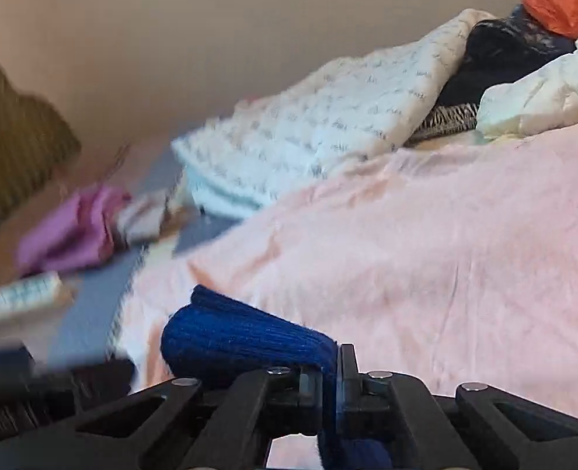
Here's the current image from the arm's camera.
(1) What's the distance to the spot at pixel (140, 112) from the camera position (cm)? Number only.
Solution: 185.1
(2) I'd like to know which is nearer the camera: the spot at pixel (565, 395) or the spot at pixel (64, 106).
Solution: spot at pixel (565, 395)
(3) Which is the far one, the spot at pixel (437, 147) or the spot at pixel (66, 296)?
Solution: spot at pixel (437, 147)
